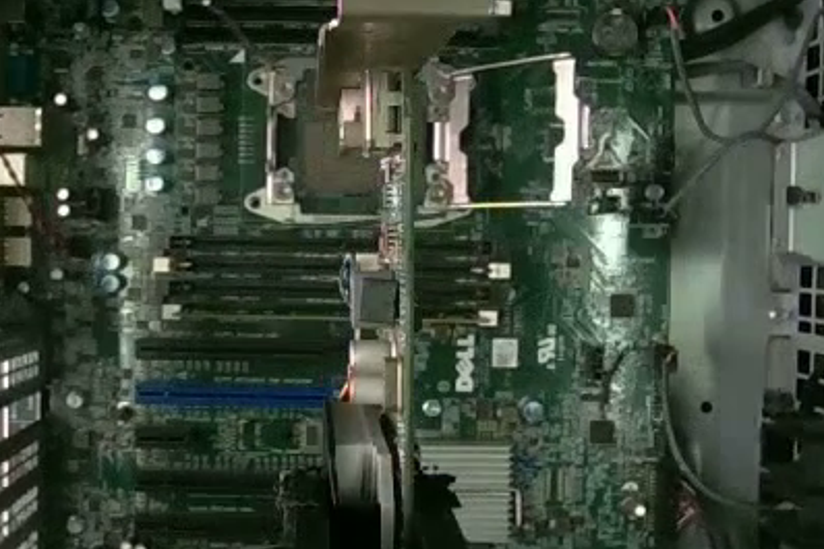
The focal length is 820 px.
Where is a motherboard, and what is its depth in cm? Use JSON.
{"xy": [201, 201], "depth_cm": 37.0}
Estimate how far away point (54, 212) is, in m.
0.369
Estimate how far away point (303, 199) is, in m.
0.371
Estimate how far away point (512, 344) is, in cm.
37.1
